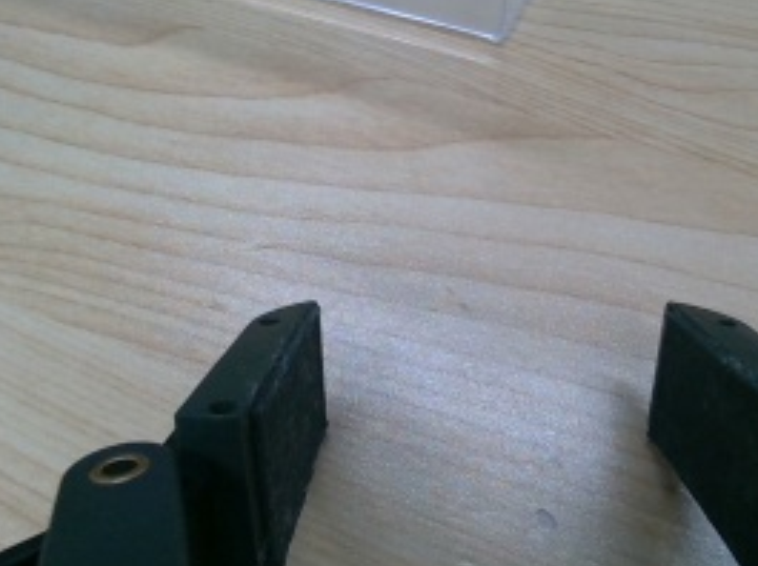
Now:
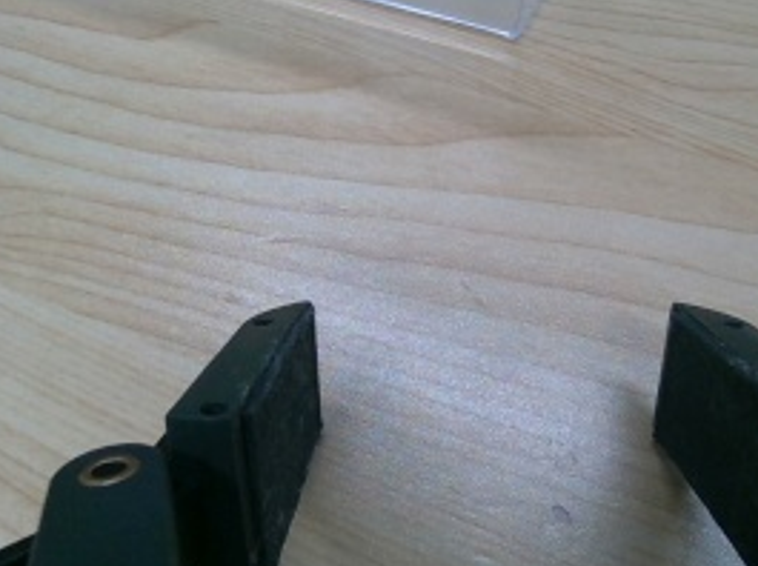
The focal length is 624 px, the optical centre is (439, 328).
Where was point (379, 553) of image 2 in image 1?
[363, 560]
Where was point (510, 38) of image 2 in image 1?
[494, 41]
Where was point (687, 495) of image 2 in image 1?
[673, 497]
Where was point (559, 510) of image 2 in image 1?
[543, 514]
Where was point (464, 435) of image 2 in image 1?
[449, 441]
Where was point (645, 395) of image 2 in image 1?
[631, 397]
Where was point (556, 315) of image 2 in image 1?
[540, 319]
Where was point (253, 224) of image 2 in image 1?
[236, 230]
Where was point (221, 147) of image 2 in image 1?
[205, 153]
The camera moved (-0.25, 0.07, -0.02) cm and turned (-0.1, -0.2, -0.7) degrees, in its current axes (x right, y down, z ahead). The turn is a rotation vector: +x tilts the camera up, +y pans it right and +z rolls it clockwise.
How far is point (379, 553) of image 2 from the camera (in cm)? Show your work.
Same point in image 1: (363, 560)
Lens distortion: small
With the camera's turn undone = (363, 560) rotated by (0.1, 0.2, 0.7) degrees = (362, 558)
Disparity in x = 362 - 379 = -17 px
Pixels from centre = 362 - 439 = -77 px
Depth = (focal length × move right - pixels from centre × move ahead) / disparity = (624 × (-0.25) - (-77) × (-0.02)) / (-17) = (-156 - 1.54) / (-17) = -157.54 / (-17) = 9.3 cm
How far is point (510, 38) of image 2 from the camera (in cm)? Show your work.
Same point in image 1: (494, 41)
Lens distortion: small
With the camera's turn undone = (494, 41) rotated by (0.1, 0.2, 0.7) degrees = (500, 40)
Disparity in x = 500 - 510 = -10 px
Pixels from centre = 500 - 439 = 61 px
Depth = (focal length × move right - pixels from centre × move ahead) / disparity = (624 × (-0.25) - 61 × (-0.02)) / (-10) = (-156 - (-1.22)) / (-10) = -154.78 / (-10) = 15.5 cm
